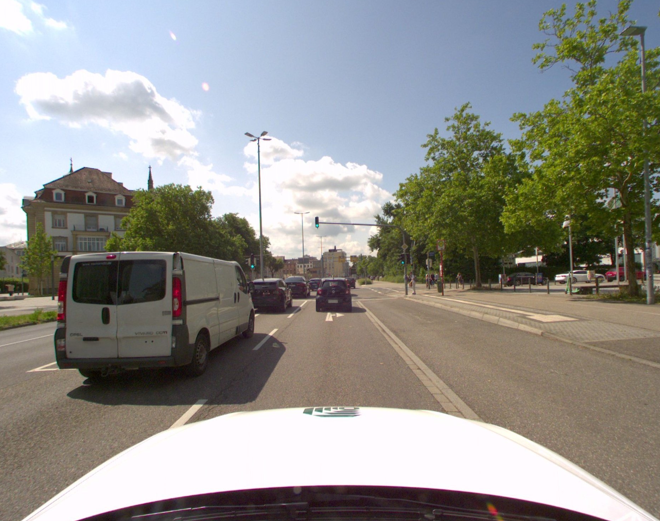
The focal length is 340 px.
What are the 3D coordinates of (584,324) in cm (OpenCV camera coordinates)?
(583, 147, 790)

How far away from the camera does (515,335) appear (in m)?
7.65

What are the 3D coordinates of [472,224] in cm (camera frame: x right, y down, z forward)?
(949, -231, 2324)

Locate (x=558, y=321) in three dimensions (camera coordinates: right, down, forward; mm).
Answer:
(5581, 1482, 8419)

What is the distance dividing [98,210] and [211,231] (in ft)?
77.8

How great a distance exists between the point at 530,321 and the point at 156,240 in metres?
45.4

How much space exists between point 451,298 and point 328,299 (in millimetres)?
6312

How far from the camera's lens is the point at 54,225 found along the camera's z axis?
61.3 m

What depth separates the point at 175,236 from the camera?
48.4 metres

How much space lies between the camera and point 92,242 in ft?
188

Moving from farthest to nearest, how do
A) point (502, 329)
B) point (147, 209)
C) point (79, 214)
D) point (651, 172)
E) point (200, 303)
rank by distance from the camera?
point (79, 214) > point (147, 209) > point (651, 172) > point (502, 329) > point (200, 303)

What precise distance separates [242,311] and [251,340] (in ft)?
2.37

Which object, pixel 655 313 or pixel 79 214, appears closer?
pixel 655 313

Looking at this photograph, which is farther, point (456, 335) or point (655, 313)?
point (655, 313)

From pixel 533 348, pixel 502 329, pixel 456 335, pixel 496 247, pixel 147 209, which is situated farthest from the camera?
pixel 147 209

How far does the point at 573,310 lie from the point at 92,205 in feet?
230

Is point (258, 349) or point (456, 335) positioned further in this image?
point (456, 335)

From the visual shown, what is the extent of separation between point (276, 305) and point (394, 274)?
197 feet

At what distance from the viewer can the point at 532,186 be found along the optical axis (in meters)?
12.9

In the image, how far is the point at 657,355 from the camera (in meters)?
5.24

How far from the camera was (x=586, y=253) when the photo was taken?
51486 millimetres

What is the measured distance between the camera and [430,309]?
46.1ft

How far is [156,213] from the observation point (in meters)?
47.1
